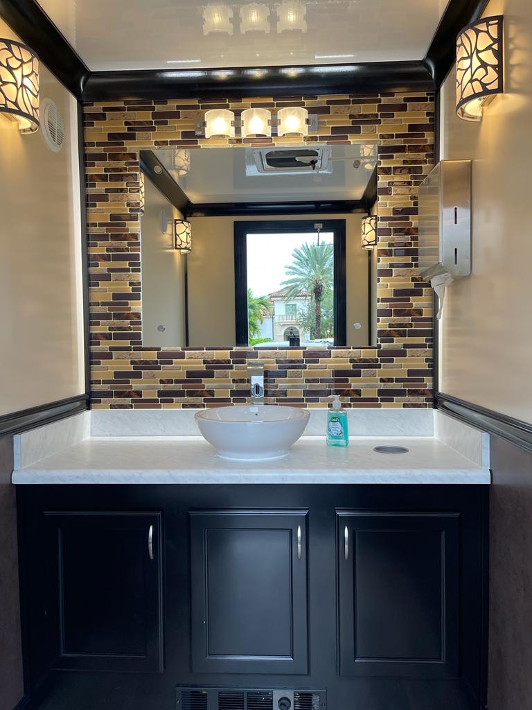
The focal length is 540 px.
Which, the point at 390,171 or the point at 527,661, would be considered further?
the point at 390,171

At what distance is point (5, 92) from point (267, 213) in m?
1.13

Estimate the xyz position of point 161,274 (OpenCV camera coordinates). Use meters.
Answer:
(-0.49, -0.38, 2.50)

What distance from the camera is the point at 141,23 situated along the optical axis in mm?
2033

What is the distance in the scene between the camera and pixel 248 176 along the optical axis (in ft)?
8.05

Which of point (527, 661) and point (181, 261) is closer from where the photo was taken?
point (527, 661)

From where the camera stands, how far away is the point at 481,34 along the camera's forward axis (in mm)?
1705

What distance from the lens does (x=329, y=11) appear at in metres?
1.96

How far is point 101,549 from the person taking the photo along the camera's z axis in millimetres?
1968

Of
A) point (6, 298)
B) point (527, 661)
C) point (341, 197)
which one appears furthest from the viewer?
point (341, 197)

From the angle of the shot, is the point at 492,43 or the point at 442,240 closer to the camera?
the point at 492,43

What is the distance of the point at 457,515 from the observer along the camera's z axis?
1.89 meters

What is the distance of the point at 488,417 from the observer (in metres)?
1.81

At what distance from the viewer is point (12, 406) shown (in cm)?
187

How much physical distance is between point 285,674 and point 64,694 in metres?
0.83

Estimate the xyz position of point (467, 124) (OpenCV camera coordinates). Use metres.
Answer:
(0.76, -0.87, 2.02)

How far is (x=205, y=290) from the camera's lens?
2.46m

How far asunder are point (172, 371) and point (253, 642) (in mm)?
1193

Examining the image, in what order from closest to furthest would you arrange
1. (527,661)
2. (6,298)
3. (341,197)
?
1. (527,661)
2. (6,298)
3. (341,197)

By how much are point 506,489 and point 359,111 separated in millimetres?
1729

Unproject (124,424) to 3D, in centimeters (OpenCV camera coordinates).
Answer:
(-66, 33, 251)

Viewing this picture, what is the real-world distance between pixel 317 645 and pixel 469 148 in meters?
1.90

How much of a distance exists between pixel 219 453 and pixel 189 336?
0.65 m
